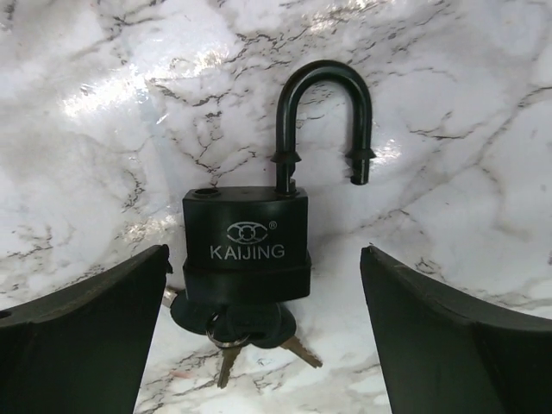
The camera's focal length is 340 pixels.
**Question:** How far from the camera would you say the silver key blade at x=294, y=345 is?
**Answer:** 19.1 cm

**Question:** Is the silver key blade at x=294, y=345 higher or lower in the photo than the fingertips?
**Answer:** Lower

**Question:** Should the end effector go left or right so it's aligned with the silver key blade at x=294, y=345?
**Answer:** Right

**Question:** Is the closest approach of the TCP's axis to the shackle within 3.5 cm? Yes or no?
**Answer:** No

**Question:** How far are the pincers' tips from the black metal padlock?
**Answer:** 1.6 cm

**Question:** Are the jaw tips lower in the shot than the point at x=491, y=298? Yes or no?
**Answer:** No

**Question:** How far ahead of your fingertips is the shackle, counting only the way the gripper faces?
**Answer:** 4.9 cm

